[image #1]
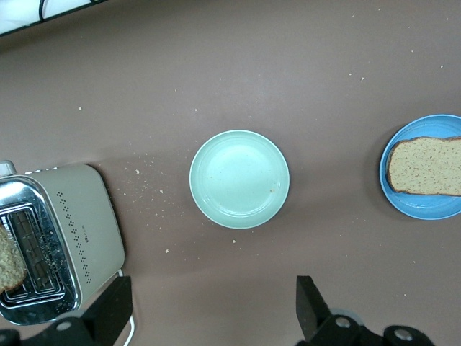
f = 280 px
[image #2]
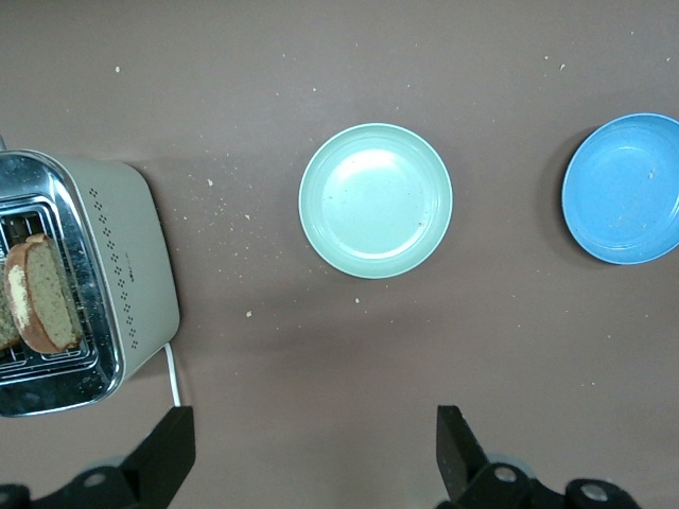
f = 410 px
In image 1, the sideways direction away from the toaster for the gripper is right.
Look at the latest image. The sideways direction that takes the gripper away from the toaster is right.
